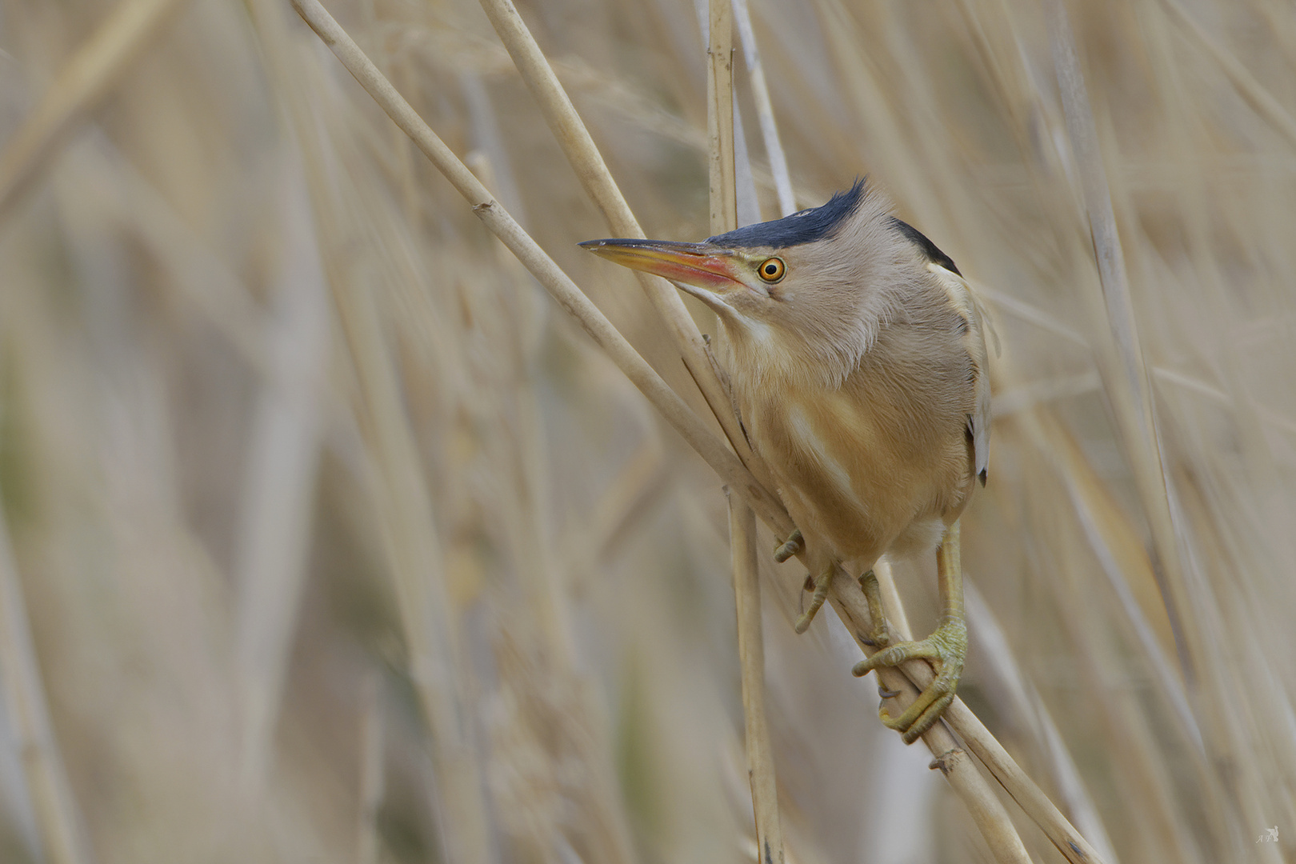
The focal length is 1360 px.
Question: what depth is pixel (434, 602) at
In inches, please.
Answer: About 19.8 in.

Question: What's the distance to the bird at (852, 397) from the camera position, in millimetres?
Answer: I'd estimate 440 mm.

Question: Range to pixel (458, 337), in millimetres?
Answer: About 522 mm from the camera.

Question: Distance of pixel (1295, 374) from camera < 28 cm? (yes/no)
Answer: no

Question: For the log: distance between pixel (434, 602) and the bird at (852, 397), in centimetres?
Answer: roughly 17.5 cm

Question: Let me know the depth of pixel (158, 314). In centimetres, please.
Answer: Looks like 63.2 cm.

